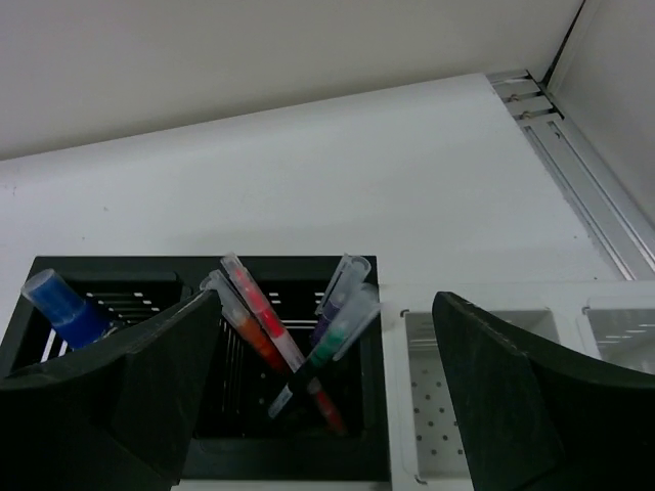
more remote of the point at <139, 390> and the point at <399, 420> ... the point at <399, 420>
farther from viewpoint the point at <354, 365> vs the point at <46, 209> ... the point at <46, 209>
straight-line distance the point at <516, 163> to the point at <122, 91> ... 39.7 cm
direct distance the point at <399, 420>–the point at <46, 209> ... 38.5 cm
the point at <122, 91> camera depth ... 39.1 cm
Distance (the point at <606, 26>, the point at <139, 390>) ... 54.4 cm
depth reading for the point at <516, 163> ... 40.5 cm
